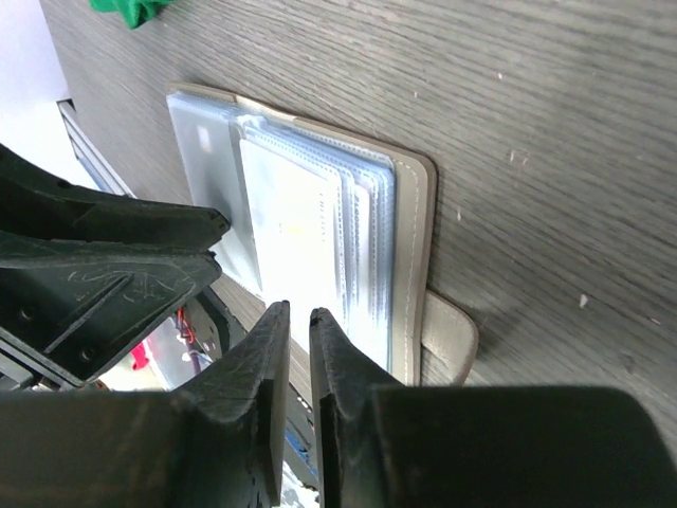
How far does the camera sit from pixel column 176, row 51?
approx. 21.2 cm
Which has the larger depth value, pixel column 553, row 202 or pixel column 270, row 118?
pixel column 270, row 118
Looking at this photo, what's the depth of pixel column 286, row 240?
approx. 17.3 cm
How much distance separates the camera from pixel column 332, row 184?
approx. 13.6 cm
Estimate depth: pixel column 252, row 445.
approx. 6.4 cm
